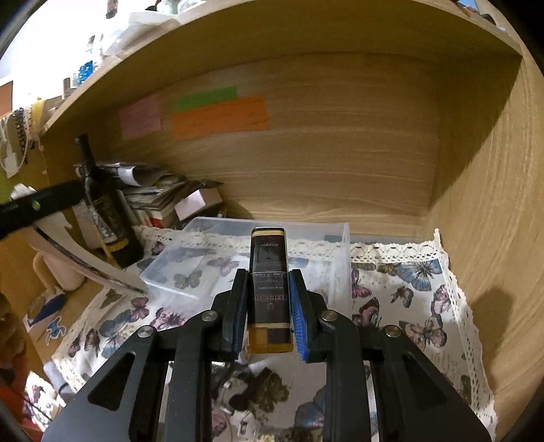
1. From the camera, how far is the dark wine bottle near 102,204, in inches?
12in
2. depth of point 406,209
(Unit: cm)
34cm
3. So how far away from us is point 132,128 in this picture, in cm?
39cm
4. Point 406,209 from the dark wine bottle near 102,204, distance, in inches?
22in
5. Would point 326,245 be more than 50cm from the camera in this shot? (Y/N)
N
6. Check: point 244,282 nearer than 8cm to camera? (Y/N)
N
